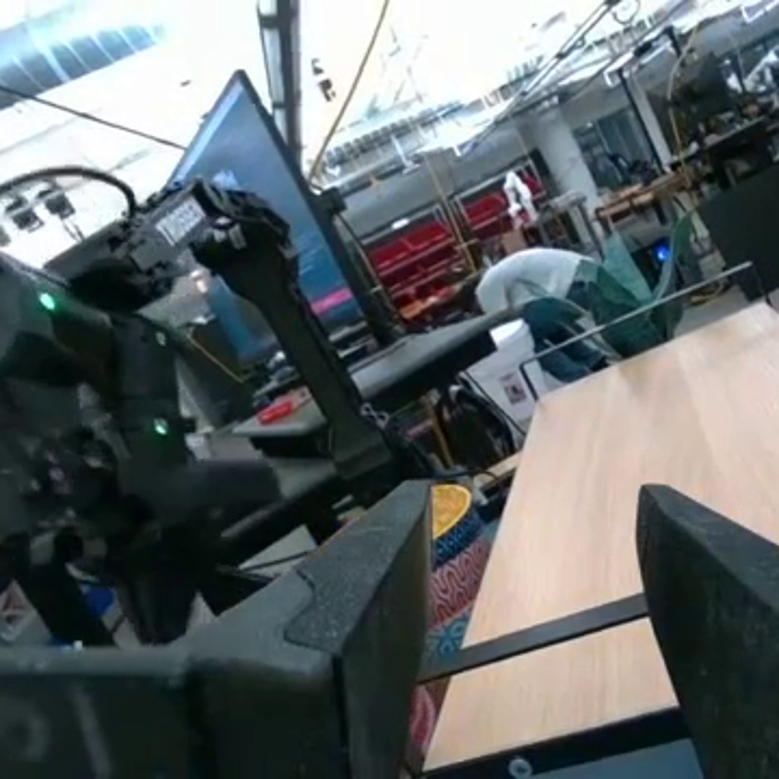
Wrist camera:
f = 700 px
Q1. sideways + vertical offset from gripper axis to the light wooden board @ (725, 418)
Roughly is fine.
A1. 5 inches right, 4 inches down.

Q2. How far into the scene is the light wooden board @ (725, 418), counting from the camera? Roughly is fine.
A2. Around 16 inches.

